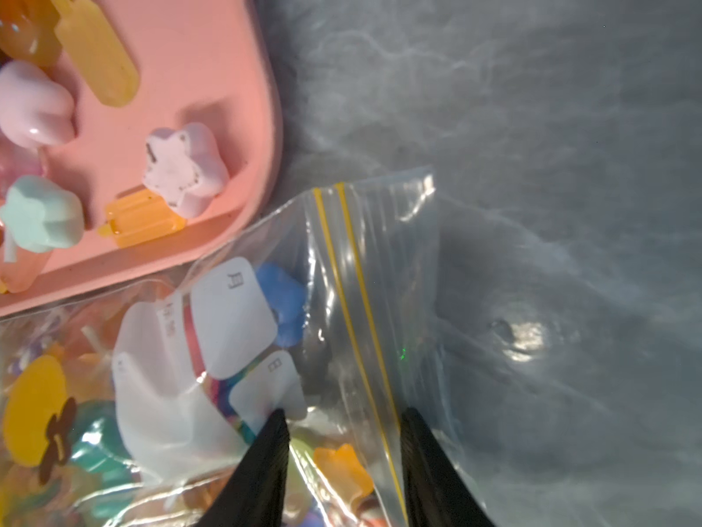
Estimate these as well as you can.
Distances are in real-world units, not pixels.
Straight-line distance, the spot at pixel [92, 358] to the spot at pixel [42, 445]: 3 centimetres.
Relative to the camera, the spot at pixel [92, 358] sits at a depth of 9 centimetres.
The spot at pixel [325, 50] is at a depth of 8 centimetres.
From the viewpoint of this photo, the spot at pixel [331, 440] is 9 centimetres away.
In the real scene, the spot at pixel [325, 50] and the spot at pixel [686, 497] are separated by 15 centimetres, point to point.
